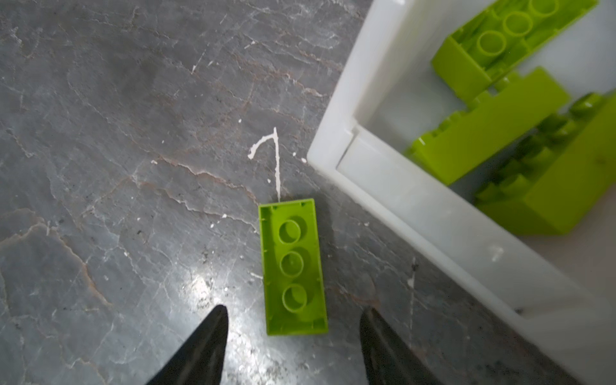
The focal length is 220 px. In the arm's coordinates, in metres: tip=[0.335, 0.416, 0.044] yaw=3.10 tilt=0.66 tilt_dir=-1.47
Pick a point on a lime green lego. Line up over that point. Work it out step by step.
Lime green lego: at (296, 314)
Where the gripper would land: (296, 301)
Offset right in the image ≈ -0.001 m
Offset up in the image ≈ -0.007 m
Image right, in the arm's axes = (cos(yaw), sin(yaw)) = (cos(3.10), sin(3.10)) = (-0.999, 0.042)
Image up, in the arm's axes = (-sin(yaw), cos(yaw)) = (-0.042, -0.999)
Move = offset right · image right + offset up · image up = -0.001 · (-0.999, 0.042) + (-0.007) · (-0.042, -0.999) = (0.001, 0.007) m
Goal = tip + move = (0.335, 0.416) + (0.001, 0.007) = (0.336, 0.423) m
Length of the move = √(0.001² + 0.007²) = 0.007 m
Lined up to begin with (within 0.02 m)? 0.007 < 0.02, so yes
